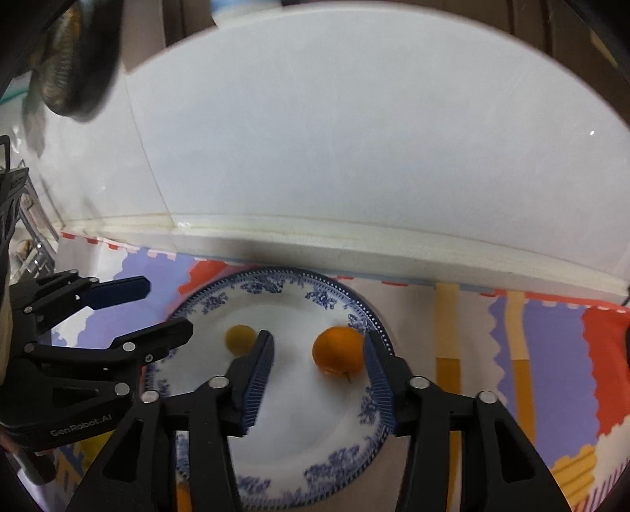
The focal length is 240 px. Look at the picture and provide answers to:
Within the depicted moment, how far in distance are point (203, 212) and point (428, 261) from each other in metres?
0.24

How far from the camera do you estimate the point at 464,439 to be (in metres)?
0.05

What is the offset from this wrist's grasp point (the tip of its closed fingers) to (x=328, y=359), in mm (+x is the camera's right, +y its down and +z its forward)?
(6, 25, 31)

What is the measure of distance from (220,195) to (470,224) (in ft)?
0.79

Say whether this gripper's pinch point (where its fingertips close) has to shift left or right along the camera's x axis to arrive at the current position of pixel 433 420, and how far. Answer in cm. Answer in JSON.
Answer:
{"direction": "right", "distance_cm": 3.1}

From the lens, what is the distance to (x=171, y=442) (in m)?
0.05

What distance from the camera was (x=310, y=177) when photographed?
0.19 meters

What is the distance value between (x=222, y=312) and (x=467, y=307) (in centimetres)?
24.1

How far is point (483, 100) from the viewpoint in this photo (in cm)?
10.6

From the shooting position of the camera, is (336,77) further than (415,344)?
No

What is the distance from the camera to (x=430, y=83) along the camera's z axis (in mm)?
111

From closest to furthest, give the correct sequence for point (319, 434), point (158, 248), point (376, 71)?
point (376, 71), point (319, 434), point (158, 248)

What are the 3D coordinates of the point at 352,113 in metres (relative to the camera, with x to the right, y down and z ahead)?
(0.024, -0.110, 0.143)

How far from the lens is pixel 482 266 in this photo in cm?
19.4

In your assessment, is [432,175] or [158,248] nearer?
[432,175]

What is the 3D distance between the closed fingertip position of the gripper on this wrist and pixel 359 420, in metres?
0.08

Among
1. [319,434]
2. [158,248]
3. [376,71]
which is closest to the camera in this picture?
[376,71]

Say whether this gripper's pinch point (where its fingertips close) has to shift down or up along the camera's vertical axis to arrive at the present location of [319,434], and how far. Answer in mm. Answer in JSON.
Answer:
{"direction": "down", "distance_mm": 81}

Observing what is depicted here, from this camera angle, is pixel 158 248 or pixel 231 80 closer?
pixel 231 80

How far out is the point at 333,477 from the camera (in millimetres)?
117

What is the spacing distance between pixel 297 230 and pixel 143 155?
19.9cm

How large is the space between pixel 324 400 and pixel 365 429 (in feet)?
0.13

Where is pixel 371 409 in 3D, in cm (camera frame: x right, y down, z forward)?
(3.8, 9.9, 15.1)

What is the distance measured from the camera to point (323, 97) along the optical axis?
0.14m

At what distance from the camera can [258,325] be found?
213 mm

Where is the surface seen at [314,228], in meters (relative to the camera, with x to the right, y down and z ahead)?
(-0.004, -0.040, 0.227)

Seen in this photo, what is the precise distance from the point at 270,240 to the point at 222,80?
15.7 cm
